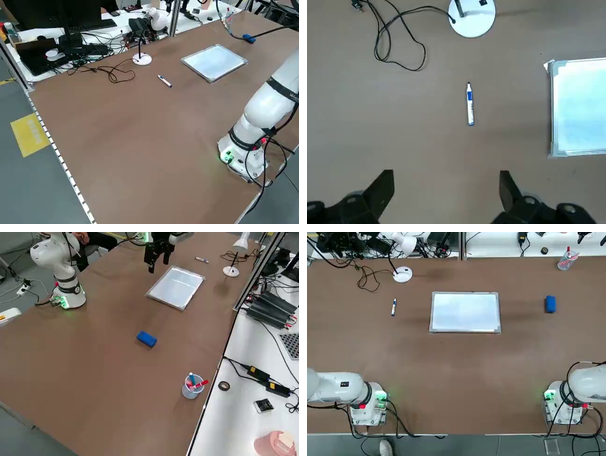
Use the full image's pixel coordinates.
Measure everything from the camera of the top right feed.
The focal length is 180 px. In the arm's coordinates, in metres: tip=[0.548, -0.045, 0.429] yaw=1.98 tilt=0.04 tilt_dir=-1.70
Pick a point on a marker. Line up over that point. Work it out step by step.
Marker: at (470, 103)
Going straight down, the gripper lands at: (461, 116)
Offset right in the image ≈ 0.027 m
Offset up in the image ≈ 0.040 m
Image right, in the arm's axes = (cos(yaw), sin(yaw)) = (cos(1.98), sin(1.98)) = (-0.398, 0.917)
Image up, in the arm's axes = (-sin(yaw), cos(yaw)) = (-0.917, -0.398)
Move = offset right * image right + offset up * image up = 0.027 * (-0.398, 0.917) + 0.040 * (-0.917, -0.398) = (-0.047, 0.009) m
New position = tip + move = (0.548, -0.045) + (-0.047, 0.009) = (0.501, -0.036) m
Length of the move = sqrt((-0.047)^2 + 0.009^2) = 0.048 m
Already lined up (within 0.02 m)? 0.048 >= 0.02, so no
